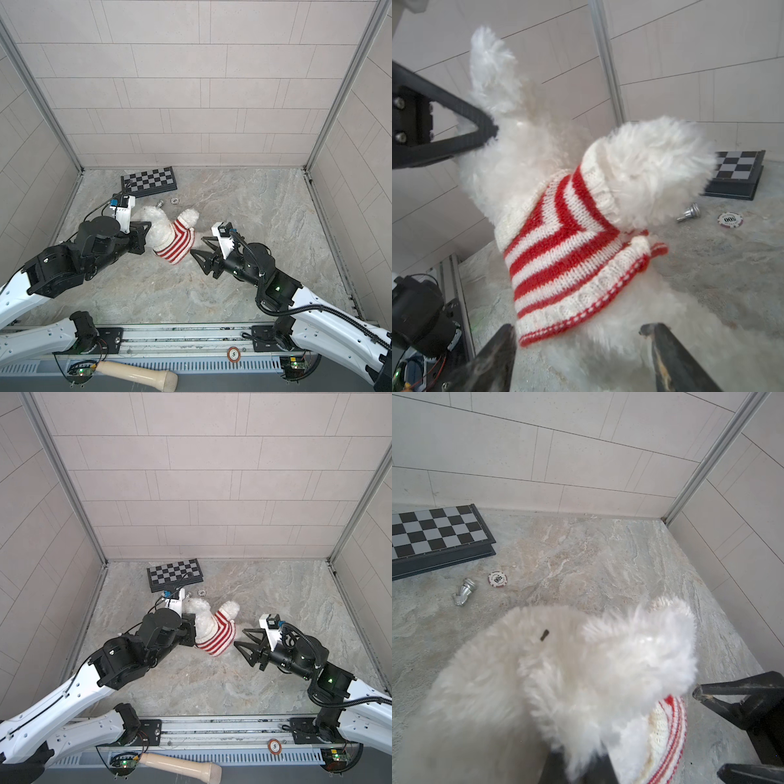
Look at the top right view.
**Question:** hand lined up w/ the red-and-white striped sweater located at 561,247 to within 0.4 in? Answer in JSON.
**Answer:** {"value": false}

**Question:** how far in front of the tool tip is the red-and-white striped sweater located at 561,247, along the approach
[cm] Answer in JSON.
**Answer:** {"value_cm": 3.4}

